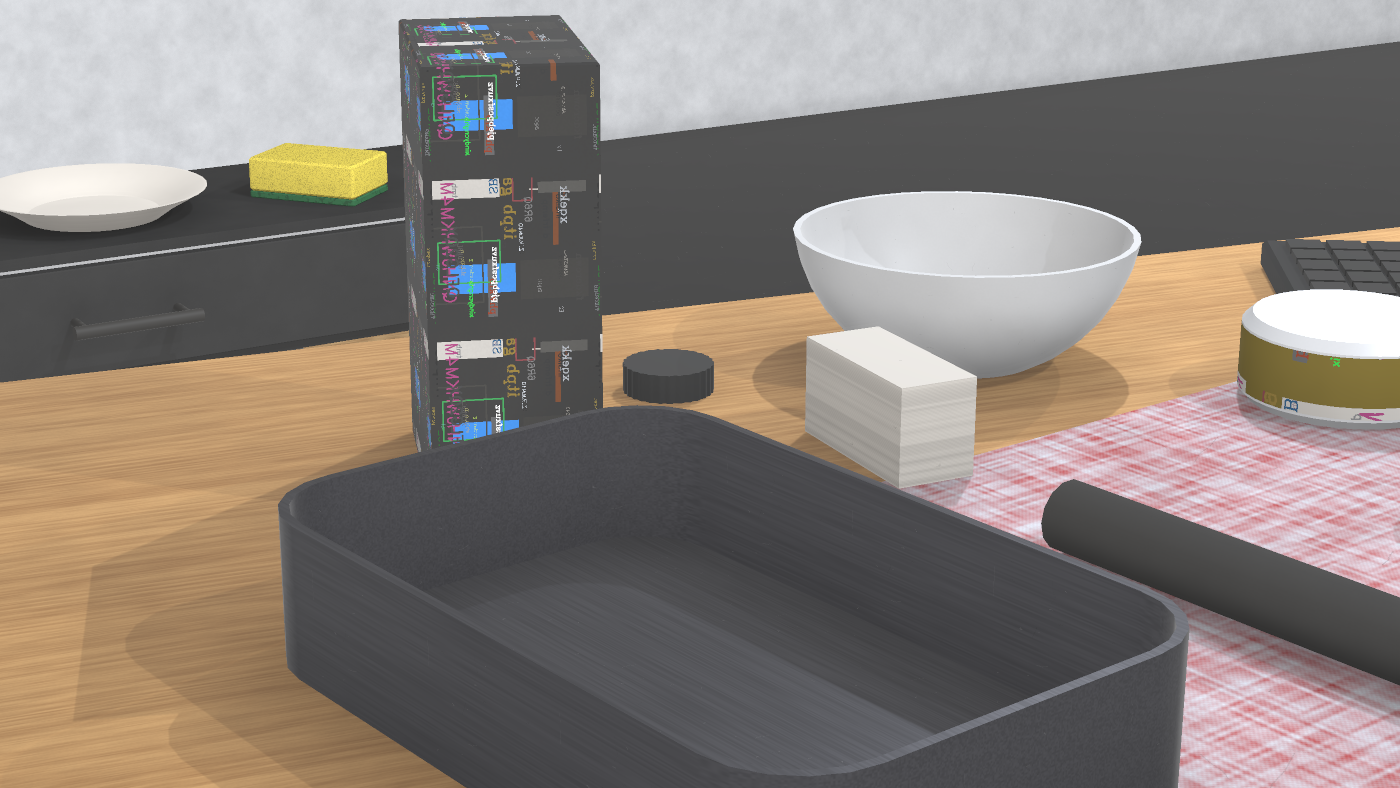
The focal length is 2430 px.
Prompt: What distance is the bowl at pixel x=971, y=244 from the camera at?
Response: 1085 millimeters or so.

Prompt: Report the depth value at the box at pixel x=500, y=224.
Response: The box at pixel x=500, y=224 sits about 820 millimeters away.

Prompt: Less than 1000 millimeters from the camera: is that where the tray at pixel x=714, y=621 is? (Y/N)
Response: Y

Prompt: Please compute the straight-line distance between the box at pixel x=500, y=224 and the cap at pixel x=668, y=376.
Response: Roughly 167 millimeters in a straight line.

